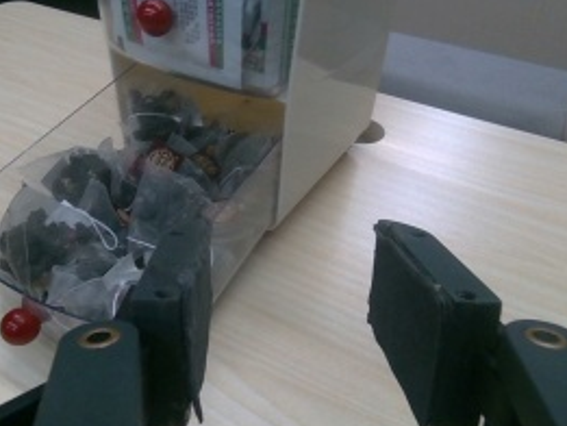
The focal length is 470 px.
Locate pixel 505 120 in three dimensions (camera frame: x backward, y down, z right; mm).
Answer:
(-1772, -333, 796)

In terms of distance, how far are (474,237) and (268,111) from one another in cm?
17.0

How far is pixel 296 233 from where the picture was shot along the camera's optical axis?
12.49 inches

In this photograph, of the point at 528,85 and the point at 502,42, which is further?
the point at 528,85

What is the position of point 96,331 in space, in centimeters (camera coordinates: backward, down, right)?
(-6.8, 1.8, -2.8)

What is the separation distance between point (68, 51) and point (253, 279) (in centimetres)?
39.4

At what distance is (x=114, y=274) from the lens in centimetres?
20.5

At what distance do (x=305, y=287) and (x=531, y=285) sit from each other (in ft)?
0.46

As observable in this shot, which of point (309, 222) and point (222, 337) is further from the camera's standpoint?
point (309, 222)

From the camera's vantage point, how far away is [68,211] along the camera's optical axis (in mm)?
238

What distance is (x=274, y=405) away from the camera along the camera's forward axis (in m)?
0.22

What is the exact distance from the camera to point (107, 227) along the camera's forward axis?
24.7 cm

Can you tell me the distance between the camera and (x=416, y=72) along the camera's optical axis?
202.7cm

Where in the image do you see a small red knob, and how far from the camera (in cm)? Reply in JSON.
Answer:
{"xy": [20, 324], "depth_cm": 20.3}

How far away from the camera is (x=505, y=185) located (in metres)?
0.38

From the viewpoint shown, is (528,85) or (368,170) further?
(528,85)

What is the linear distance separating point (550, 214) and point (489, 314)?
327mm

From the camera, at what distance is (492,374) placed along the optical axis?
0.07 metres
